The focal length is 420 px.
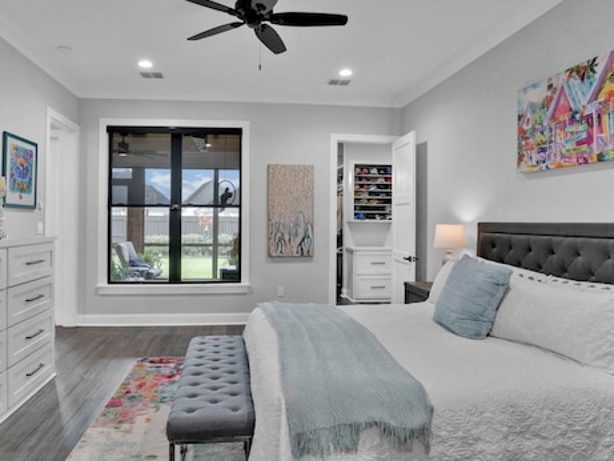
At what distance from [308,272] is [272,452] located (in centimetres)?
352

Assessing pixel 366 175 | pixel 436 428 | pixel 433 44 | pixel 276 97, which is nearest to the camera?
pixel 436 428

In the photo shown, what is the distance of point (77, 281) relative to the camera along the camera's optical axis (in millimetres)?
4592

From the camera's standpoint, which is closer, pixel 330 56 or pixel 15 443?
pixel 15 443

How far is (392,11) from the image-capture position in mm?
2939

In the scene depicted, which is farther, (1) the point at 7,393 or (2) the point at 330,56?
(2) the point at 330,56

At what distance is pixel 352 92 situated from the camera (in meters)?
4.76

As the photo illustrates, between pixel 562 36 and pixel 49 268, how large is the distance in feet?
12.6

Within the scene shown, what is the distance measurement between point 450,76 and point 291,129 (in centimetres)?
183

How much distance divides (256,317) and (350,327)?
0.61 m

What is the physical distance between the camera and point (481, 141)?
352 cm

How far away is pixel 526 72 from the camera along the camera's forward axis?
2978 mm

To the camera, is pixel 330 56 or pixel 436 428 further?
pixel 330 56

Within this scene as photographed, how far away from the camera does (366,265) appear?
6.36m

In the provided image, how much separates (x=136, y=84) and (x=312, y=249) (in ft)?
8.84

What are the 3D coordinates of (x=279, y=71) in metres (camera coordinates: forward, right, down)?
(4.06, -0.28, -1.57)

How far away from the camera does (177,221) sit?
192 inches

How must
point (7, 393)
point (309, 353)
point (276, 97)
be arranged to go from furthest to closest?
point (276, 97) > point (7, 393) > point (309, 353)

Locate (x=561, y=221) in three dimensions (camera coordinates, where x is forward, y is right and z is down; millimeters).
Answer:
(2717, 1566, -60)

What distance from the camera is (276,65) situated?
154 inches

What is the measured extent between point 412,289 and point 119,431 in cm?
260

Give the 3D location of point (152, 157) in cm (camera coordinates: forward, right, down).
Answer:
(484, -184, -87)

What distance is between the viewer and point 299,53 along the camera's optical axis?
143 inches
